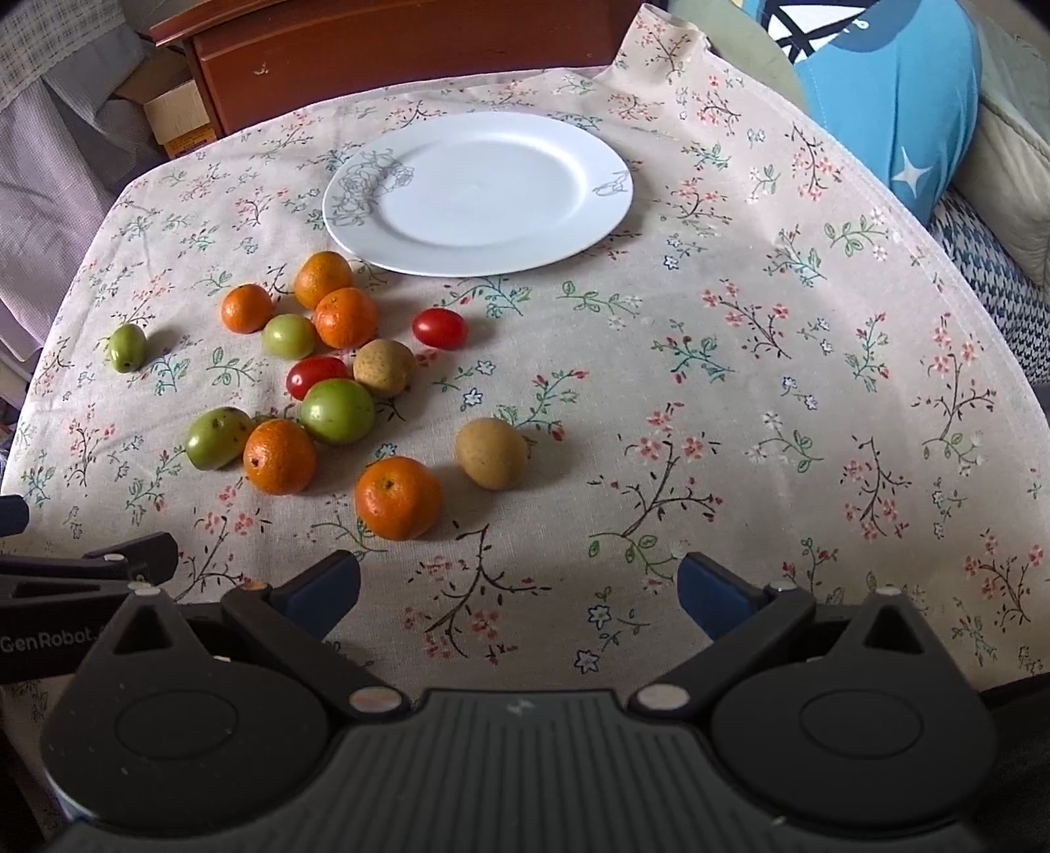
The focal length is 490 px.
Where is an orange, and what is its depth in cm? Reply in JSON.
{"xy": [399, 502], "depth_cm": 17.6}
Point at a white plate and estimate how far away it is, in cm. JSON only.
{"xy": [472, 193], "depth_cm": 29.6}
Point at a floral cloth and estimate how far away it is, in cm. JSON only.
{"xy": [767, 377], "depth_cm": 23.1}
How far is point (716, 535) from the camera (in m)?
0.19
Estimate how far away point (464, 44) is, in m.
0.34
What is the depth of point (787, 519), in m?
0.19
